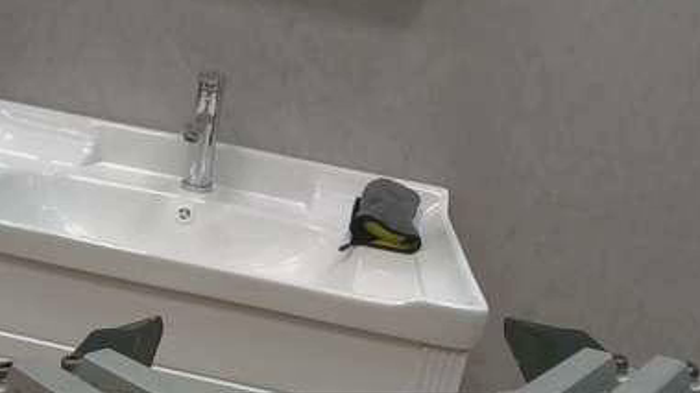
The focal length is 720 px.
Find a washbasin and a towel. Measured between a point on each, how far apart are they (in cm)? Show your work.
Washbasin: at (63, 189), depth ≈ 110.3 cm
Towel: at (379, 220), depth ≈ 104.3 cm
Difference in the image plane ≈ 47.8 cm
Depth difference = 110.3 - 104.3 = 6.0 cm
Total distance = √(difference in the image plane² + depth difference²) = √(47.8² + 6.0²) = 48.2 cm
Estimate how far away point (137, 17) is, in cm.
118.6
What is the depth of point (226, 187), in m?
1.193
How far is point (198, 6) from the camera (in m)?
1.174
